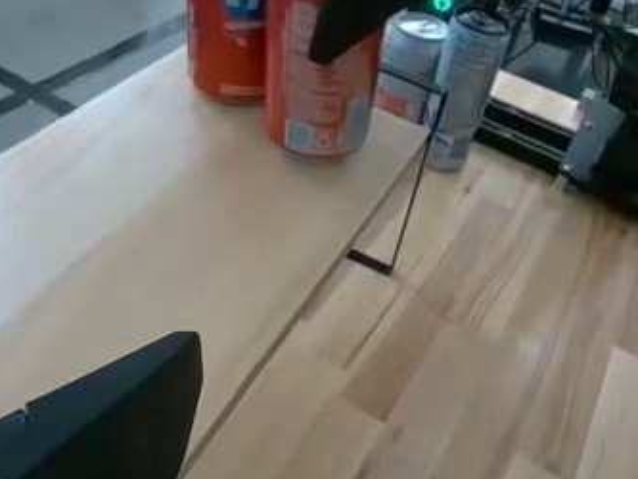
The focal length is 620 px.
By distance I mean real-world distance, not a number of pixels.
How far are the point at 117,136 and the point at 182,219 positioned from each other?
8.2 centimetres

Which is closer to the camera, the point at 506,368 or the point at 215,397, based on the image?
the point at 215,397

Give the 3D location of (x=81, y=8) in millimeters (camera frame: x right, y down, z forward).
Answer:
(-924, -903, 2513)

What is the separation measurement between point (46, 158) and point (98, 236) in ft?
0.235

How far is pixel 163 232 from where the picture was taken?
33.4cm

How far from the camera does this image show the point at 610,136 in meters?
0.636

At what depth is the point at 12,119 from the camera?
6.422 ft

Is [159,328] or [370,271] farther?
[370,271]

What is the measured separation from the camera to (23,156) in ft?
1.193

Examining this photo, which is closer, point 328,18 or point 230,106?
point 328,18

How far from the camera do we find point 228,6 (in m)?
0.374

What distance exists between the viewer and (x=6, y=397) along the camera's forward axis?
0.848 ft

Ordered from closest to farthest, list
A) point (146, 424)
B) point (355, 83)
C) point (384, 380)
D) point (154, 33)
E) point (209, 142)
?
point (146, 424) < point (355, 83) < point (209, 142) < point (384, 380) < point (154, 33)

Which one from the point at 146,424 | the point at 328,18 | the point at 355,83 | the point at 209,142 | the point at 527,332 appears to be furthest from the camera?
the point at 527,332

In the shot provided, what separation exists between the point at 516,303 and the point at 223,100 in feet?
0.977

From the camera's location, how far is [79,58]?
88.71 inches

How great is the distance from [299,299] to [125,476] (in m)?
0.230

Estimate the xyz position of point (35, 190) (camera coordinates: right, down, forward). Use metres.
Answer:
(-0.151, -0.026, 0.345)

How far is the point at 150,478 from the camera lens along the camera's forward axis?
3.51 inches

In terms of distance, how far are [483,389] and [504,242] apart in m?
0.174

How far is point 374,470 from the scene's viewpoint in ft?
1.337

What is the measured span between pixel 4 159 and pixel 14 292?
0.099m

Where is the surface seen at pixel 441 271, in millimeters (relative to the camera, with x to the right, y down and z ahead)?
(110, 28, 547)
